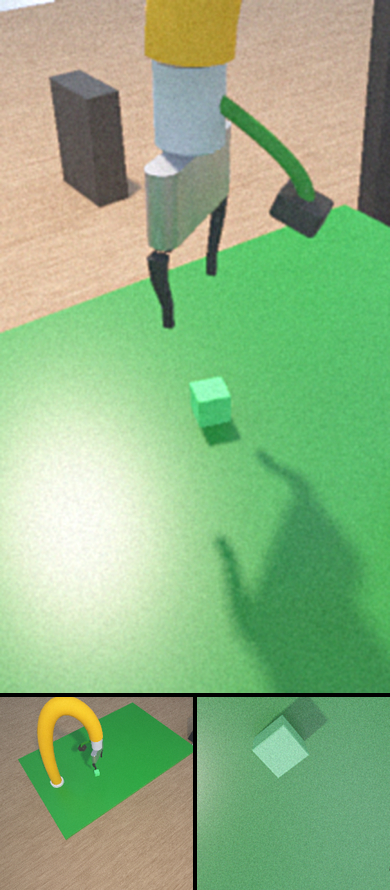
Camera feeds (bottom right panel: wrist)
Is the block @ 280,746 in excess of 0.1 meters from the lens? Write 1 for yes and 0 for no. 1
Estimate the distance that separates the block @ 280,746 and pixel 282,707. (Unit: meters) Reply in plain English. It's about 0.040 meters.
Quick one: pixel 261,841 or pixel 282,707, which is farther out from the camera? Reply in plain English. Pixel 261,841 is further.
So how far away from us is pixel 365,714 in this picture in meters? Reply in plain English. Somewhere near 0.224 meters.
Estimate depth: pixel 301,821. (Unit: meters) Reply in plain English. Estimated at 0.278 meters.
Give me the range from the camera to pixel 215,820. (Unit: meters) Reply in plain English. I'd estimate 0.268 meters.
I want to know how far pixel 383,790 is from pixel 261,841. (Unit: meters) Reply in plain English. Around 0.137 meters.
